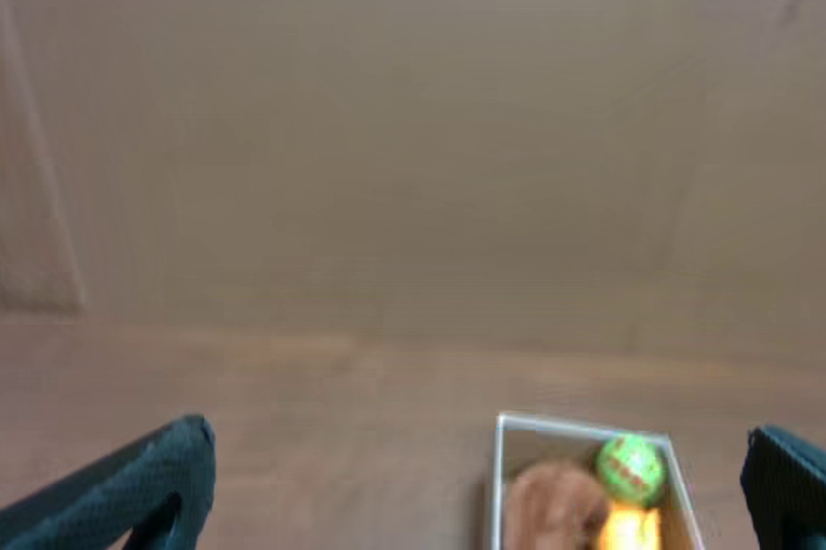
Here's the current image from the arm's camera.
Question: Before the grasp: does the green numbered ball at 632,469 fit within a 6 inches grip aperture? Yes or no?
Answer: yes

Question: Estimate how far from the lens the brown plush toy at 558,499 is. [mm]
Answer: about 506 millimetres

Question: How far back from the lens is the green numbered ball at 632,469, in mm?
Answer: about 530 millimetres

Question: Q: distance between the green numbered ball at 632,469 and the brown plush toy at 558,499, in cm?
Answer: about 8 centimetres

